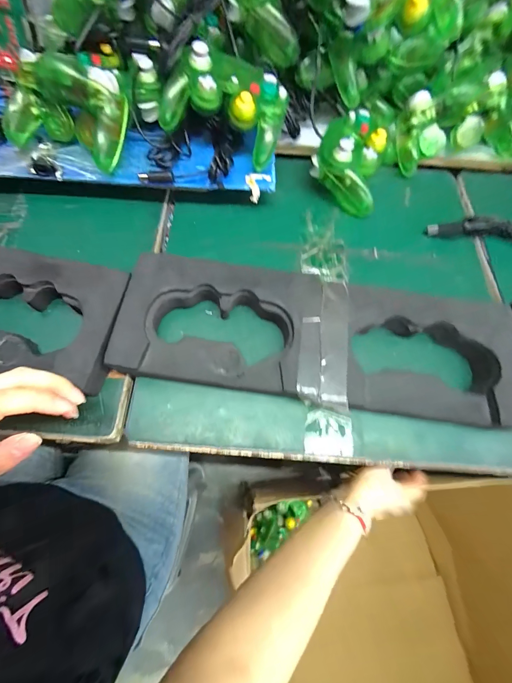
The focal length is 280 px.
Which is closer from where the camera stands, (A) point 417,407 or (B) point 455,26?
(A) point 417,407

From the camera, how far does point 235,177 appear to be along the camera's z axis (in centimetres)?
34.3

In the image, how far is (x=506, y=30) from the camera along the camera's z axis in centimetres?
34.8

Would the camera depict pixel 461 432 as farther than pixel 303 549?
No

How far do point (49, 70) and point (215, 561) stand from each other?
42.51 inches

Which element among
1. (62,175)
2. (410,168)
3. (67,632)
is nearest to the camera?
(67,632)

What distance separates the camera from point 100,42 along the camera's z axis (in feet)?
1.037

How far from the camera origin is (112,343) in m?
0.255

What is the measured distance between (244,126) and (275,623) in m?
0.515

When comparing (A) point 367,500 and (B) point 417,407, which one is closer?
(B) point 417,407

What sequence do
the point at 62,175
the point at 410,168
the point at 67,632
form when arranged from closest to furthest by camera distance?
the point at 67,632 → the point at 62,175 → the point at 410,168

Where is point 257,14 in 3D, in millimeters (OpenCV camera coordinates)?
(0, -365, 301)

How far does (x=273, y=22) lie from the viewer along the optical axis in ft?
1.000

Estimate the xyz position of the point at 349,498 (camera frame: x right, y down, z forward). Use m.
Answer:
(0.113, 0.193, 0.367)

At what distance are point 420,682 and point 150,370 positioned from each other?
3.825ft

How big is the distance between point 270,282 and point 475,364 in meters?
0.217

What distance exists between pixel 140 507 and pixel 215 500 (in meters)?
0.557

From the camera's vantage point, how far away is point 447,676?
809 mm

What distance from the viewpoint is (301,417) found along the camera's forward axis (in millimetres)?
279

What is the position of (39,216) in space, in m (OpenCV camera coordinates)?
(-0.284, -0.164, 0.344)

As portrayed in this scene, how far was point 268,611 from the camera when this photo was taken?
0.286 meters

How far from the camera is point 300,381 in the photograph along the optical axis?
0.858ft

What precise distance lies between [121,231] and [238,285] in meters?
0.212
